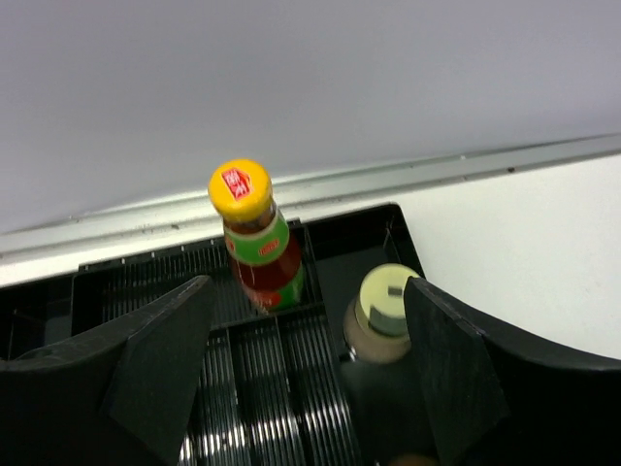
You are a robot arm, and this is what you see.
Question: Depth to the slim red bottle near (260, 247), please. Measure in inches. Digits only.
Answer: 9.0

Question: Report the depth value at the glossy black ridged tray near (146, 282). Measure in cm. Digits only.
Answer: 37.0

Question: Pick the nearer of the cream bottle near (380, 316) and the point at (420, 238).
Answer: cream bottle near (380, 316)

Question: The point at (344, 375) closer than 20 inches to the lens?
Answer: yes

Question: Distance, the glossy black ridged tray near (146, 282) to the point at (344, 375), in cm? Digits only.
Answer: 20.7

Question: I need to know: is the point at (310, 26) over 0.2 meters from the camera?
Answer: yes

